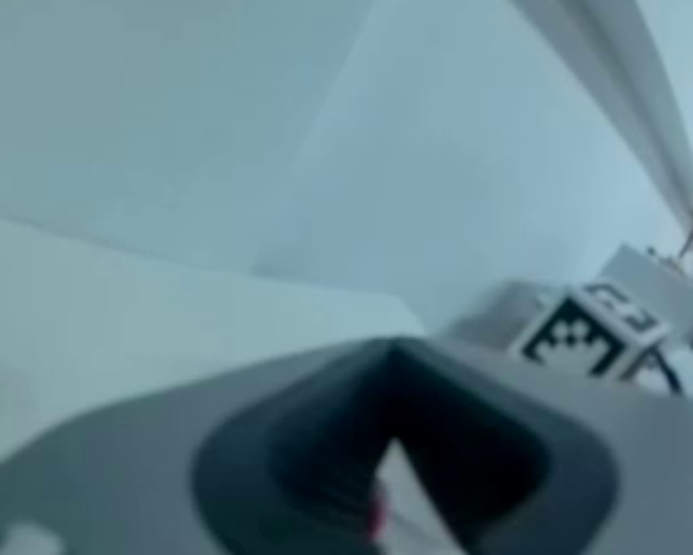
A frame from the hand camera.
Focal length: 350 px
Camera-to-spot at (x=181, y=111) range? Write numbers in words.
twenty-nine centimetres
How far do you reckon the spot at (x=256, y=293) is from the spot at (x=158, y=375)? Write numbers in words.
fifteen centimetres
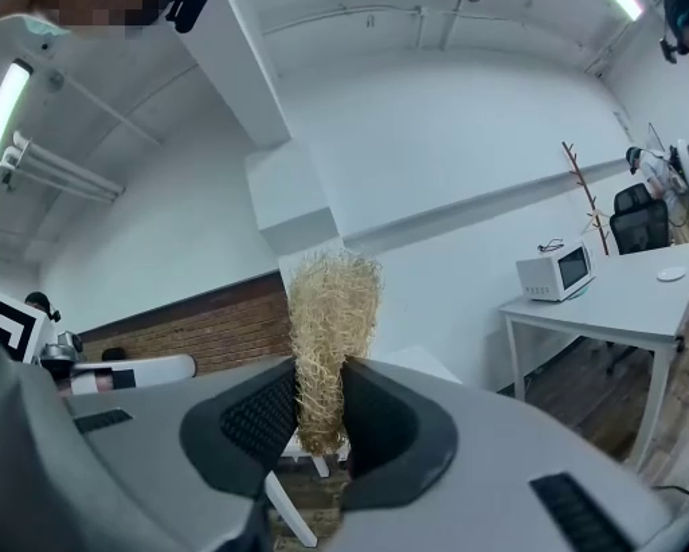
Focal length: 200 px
Camera-to-spot at (x=207, y=121) range? Write numbers in words.
one hundred twenty-six centimetres
How far do you reckon the spot at (x=408, y=199) is from the spot at (x=356, y=318)? Write numbers in words.
one hundred twenty centimetres
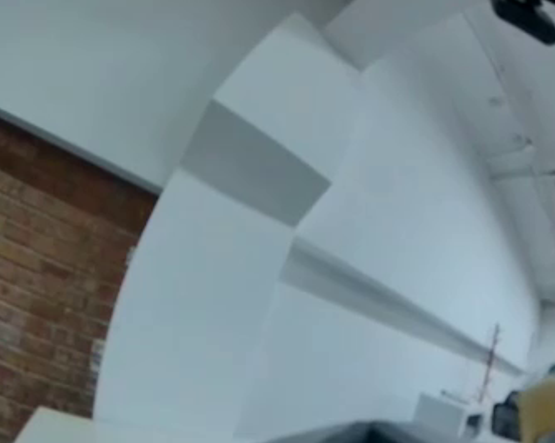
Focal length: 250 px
Camera-to-spot at (x=200, y=407) range? Write numbers in words.
sixty-one centimetres
How far do you reckon the spot at (x=200, y=407) is from the spot at (x=476, y=233)? Write numbers in words.
two hundred five centimetres
